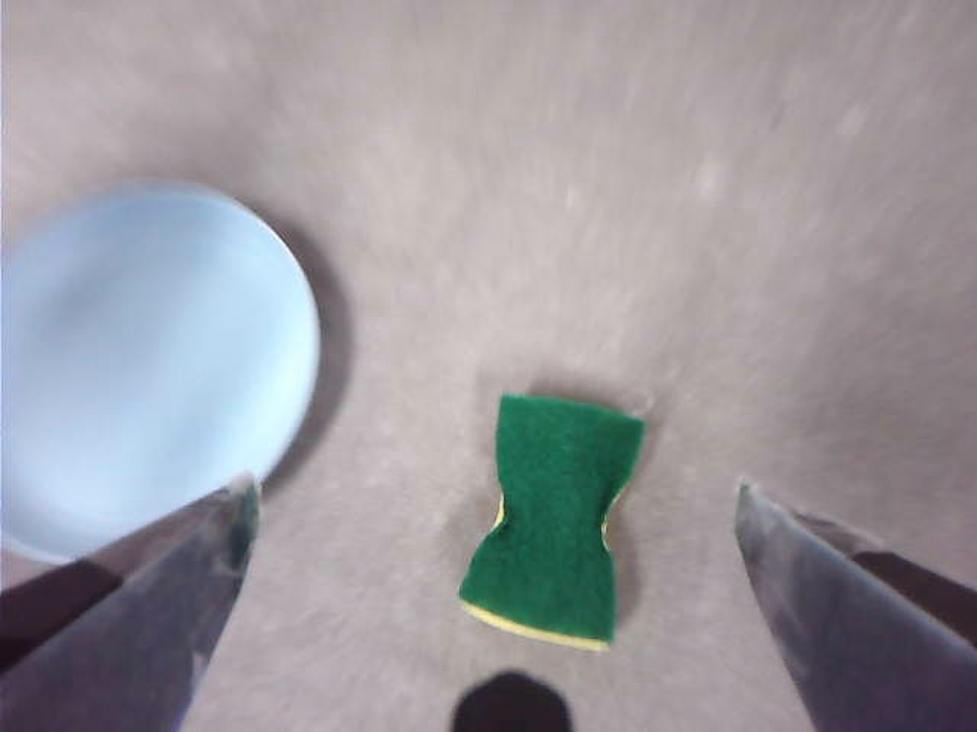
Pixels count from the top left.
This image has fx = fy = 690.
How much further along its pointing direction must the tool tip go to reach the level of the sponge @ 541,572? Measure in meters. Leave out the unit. 0.119
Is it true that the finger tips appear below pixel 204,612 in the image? nope
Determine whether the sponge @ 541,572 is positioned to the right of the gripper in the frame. yep
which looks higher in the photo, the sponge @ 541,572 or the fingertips the fingertips
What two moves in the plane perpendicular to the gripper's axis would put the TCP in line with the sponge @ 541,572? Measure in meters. 0.017 to the right and 0.111 down
